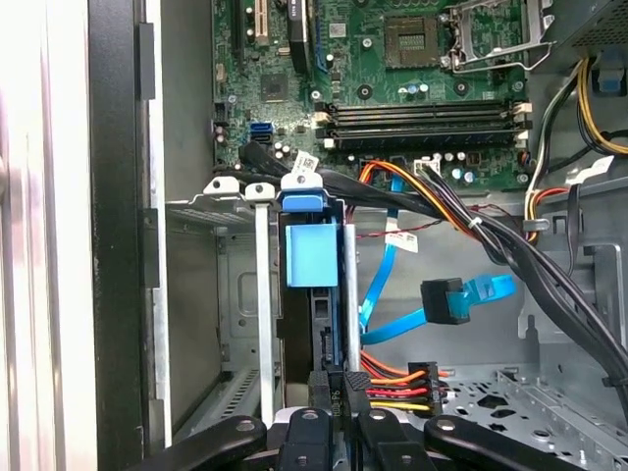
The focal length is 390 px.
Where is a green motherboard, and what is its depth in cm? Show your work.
Position in the image: (376, 51)
Edges: (214, 95), (525, 95)
Apparent size = 525 - 214 = 311 px
True size ≈ 24.2 cm
Depth = focal length · true size / apparent size = 390 · 24.2 / 311 = 30.3 cm
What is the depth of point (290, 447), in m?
0.094
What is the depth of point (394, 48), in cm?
30.3
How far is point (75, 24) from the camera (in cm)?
33.6
